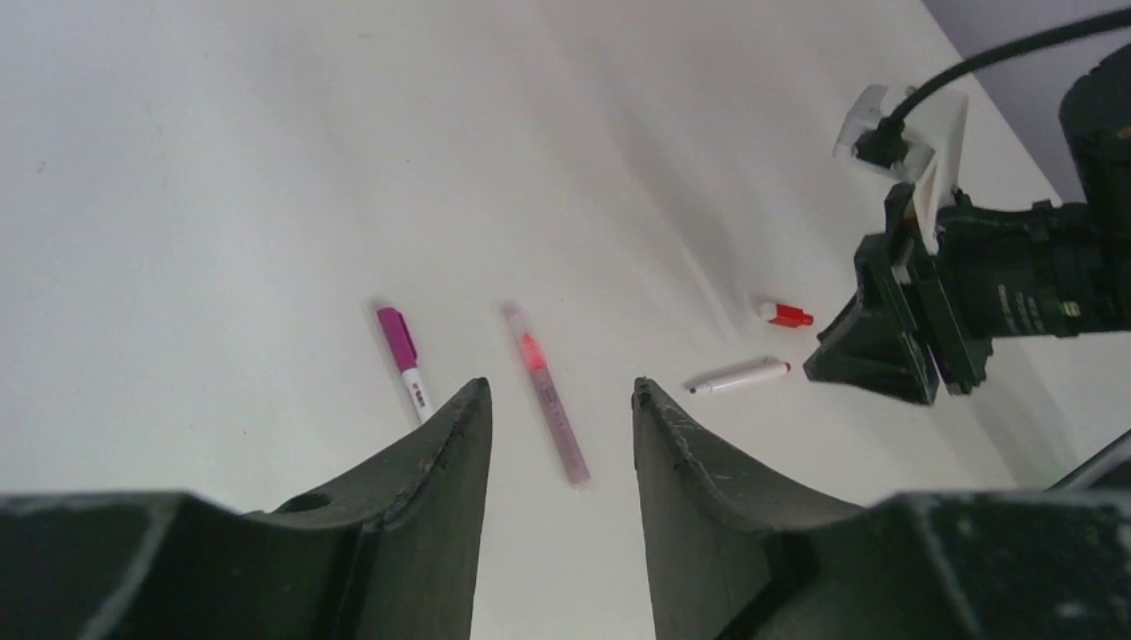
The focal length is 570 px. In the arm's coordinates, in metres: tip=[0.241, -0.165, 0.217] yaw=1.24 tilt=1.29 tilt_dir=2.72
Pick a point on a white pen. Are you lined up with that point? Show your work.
White pen: pixel (763, 372)
Spot straight below the gripper: (463, 487)
Gap right in the picture ≈ 0.213 m
Gap up in the picture ≈ 0.088 m
Picture right, in the arm's axes = (cos(yaw), sin(yaw)) = (cos(1.24), sin(1.24)) = (0.325, 0.946)
Picture up, in the arm's axes = (-sin(yaw), cos(yaw)) = (-0.946, 0.325)
Move = gap right · picture right + gap up · picture up = 0.213 · (0.325, 0.946) + 0.088 · (-0.946, 0.325) = (-0.014, 0.230) m
Target = tip + move = (0.241, -0.165) + (-0.014, 0.230) = (0.227, 0.065) m
Distance to move = √((-0.014)² + 0.230²) = 0.230 m
Lined up (within 0.02 m)? 0.230 ≥ 0.02, so no
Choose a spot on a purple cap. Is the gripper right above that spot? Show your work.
Purple cap: pixel (394, 330)
Spot straight below the gripper: (463, 487)
Gap right in the picture ≈ -0.049 m
Gap up in the picture ≈ 0.090 m
Picture right, in the arm's axes = (cos(yaw), sin(yaw)) = (cos(1.24), sin(1.24)) = (0.325, 0.946)
Picture up, in the arm's axes = (-sin(yaw), cos(yaw)) = (-0.946, 0.325)
Move = gap right · picture right + gap up · picture up = -0.049 · (0.325, 0.946) + 0.090 · (-0.946, 0.325) = (-0.101, -0.017) m
Target = tip + move = (0.241, -0.165) + (-0.101, -0.017) = (0.140, -0.182) m
Distance to move = √((-0.101)² + (-0.017)²) = 0.102 m
Lined up (within 0.02 m)? 0.102 ≥ 0.02, so no
